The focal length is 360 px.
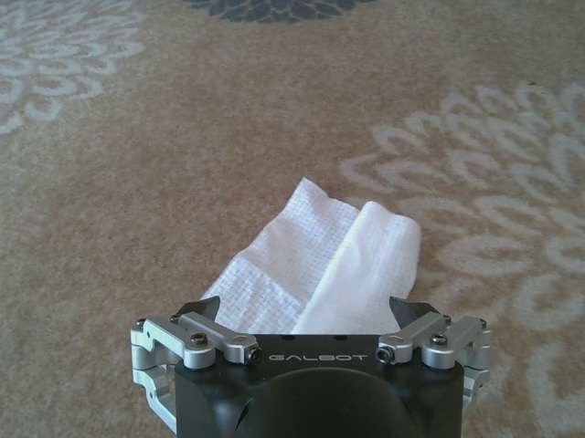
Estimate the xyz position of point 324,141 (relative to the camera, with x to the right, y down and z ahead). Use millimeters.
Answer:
(36, -79, 351)

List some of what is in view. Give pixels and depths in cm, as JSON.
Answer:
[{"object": "carpet", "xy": [110, 182], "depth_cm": 33.0}, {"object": "napkin", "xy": [319, 264], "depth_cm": 26.5}]

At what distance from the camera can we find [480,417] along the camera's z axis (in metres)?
0.204

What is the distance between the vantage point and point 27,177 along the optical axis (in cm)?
33.7

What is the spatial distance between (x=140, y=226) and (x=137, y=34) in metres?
0.340

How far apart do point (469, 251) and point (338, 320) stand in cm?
12.1

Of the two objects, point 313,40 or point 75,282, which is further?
point 313,40

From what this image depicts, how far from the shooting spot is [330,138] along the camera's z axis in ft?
1.158

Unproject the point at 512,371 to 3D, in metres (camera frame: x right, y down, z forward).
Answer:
(0.139, 0.093, 0.218)

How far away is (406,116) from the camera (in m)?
0.367

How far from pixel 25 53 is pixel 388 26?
0.491m

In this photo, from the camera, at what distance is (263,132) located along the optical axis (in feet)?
1.189

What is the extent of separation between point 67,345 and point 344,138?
0.287 metres

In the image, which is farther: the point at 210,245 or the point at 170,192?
the point at 170,192

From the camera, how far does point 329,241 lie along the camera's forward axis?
0.277 meters

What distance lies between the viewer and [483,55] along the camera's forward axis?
429mm

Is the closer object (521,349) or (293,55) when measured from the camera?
(521,349)

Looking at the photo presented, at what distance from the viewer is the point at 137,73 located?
43.7 centimetres
